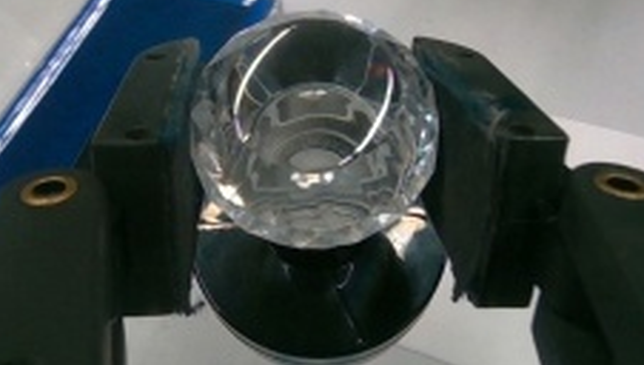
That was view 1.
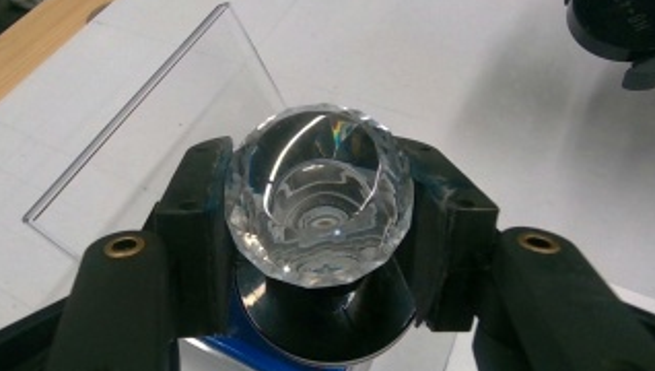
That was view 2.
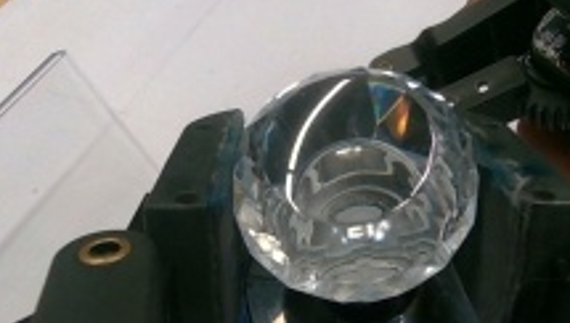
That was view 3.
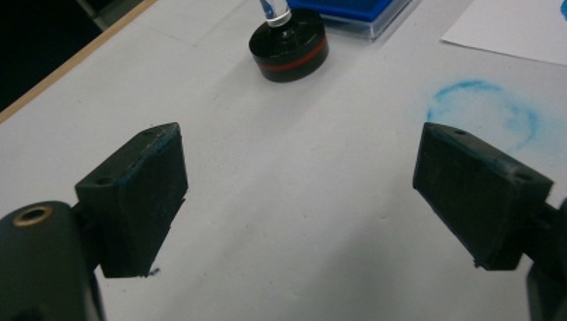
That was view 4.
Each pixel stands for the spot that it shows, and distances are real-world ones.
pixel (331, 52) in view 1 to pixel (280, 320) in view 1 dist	4.8 cm
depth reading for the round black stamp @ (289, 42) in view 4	19.2 cm
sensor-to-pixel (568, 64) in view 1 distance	25.8 cm
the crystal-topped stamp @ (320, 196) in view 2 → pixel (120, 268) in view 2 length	4.8 cm
